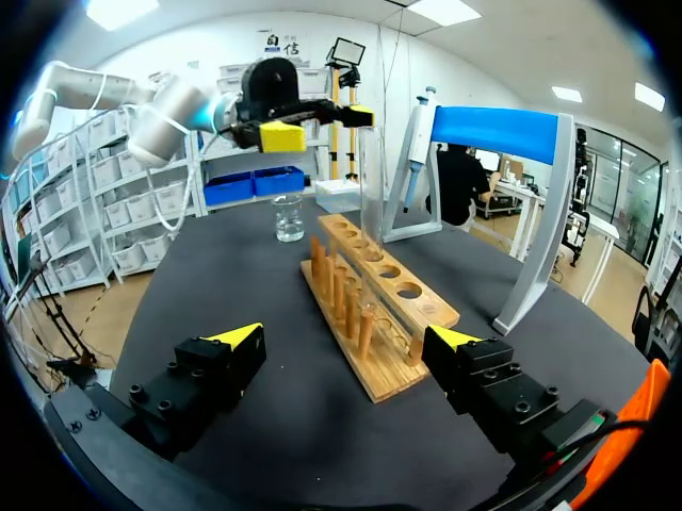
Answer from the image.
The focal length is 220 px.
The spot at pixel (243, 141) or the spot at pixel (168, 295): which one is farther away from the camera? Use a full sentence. Comparing the spot at pixel (168, 295) and the spot at pixel (243, 141), the more distant object is the spot at pixel (168, 295).
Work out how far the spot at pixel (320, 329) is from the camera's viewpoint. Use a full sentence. Looking through the camera, the spot at pixel (320, 329) is about 0.246 m away.
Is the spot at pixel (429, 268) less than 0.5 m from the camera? yes
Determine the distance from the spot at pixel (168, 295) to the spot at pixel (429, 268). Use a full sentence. Between the spot at pixel (168, 295) and the spot at pixel (429, 268), the distance is 0.439 m.
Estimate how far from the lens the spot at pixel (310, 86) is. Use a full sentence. In camera coordinates, the spot at pixel (310, 86) has a depth of 1.487 m.
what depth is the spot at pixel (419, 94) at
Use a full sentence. The picture puts the spot at pixel (419, 94) at a depth of 2.351 m.
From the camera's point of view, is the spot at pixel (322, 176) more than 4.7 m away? no
